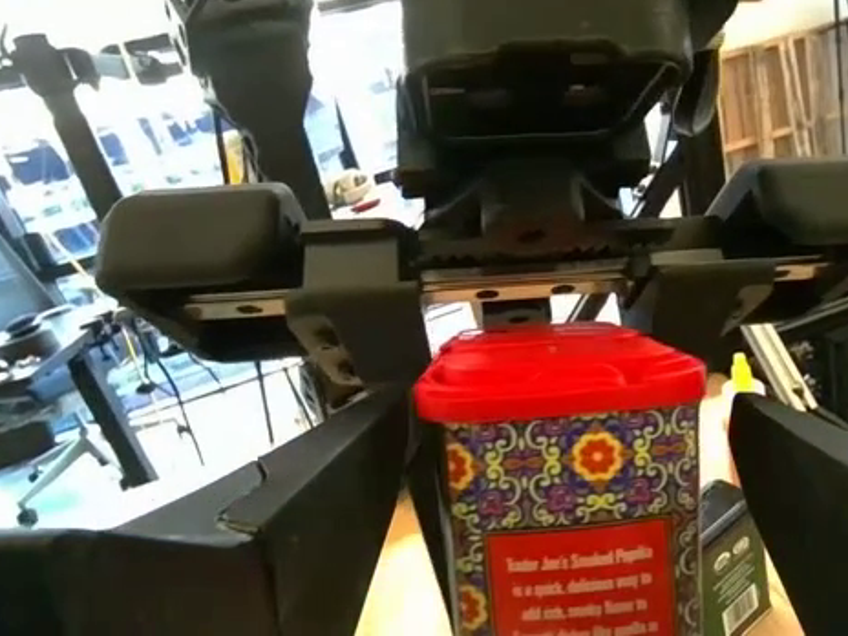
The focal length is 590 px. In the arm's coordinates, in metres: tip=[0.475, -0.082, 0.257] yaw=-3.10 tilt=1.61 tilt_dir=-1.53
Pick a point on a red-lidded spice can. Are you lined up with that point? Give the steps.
Red-lidded spice can: pixel (561, 401)
Where the gripper would land, going straight down: (566, 416)
Gap right in the image ≈ 0.000 m
Gap up in the image ≈ -0.018 m (as if seen from straight overhead; perspective puts the point's pixel above the landing spot)
Image right, in the arm's axes = (cos(yaw), sin(yaw)) = (cos(-3.10), sin(-3.10)) = (-0.999, -0.042)
Image up, in the arm's axes = (-sin(yaw), cos(yaw)) = (0.042, -0.999)
Move = gap right × image right + gap up × image up = 0.000 × (-0.999, -0.042) + (-0.018) × (0.042, -0.999) = (-0.001, 0.018) m
New position = tip + move = (0.475, -0.082) + (-0.001, 0.018) = (0.474, -0.064) m
Length of the move = √((-0.001)² + 0.018²) = 0.018 m
Lined up (within 0.02 m)? 0.018 < 0.02, so yes
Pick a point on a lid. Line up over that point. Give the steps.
Lid: pixel (519, 373)
Where the gripper would land, going straight down: (566, 416)
Gap right in the image ≈ -0.005 m
Gap up in the image ≈ -0.012 m (as if seen from straight overhead; perspective puts the point's pixel above the landing spot)
Image right, in the arm's axes = (cos(yaw), sin(yaw)) = (cos(-3.10), sin(-3.10)) = (-0.999, -0.042)
Image up, in the arm's axes = (-sin(yaw), cos(yaw)) = (0.042, -0.999)
Move = gap right × image right + gap up × image up = -0.005 × (-0.999, -0.042) + (-0.012) × (0.042, -0.999) = (0.004, 0.012) m
New position = tip + move = (0.475, -0.082) + (0.004, 0.012) = (0.479, -0.070) m
Length of the move = √(0.004² + 0.012²) = 0.013 m
Lined up to begin with (within 0.02 m)? 0.013 < 0.02, so yes
